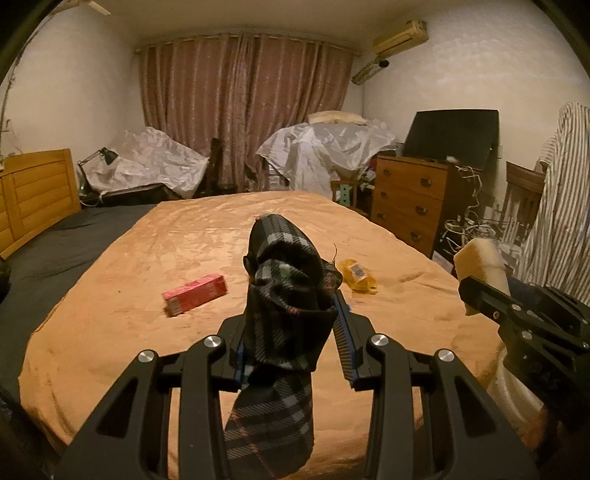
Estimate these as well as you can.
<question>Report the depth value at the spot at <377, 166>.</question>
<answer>Looking through the camera, the spot at <377, 166> is about 175.0 cm away.</answer>
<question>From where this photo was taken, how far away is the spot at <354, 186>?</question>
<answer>Measured from the camera, the spot at <354, 186> is 206.4 cm away.</answer>
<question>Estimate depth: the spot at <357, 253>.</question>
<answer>The spot at <357, 253> has a depth from the camera of 64.6 cm.</answer>
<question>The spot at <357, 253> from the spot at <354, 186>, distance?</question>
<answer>The spot at <354, 186> lies at a distance from the spot at <357, 253> of about 157.2 cm.</answer>
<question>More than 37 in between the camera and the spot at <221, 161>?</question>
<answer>yes</answer>
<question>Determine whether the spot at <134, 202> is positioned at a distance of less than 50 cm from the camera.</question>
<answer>no</answer>
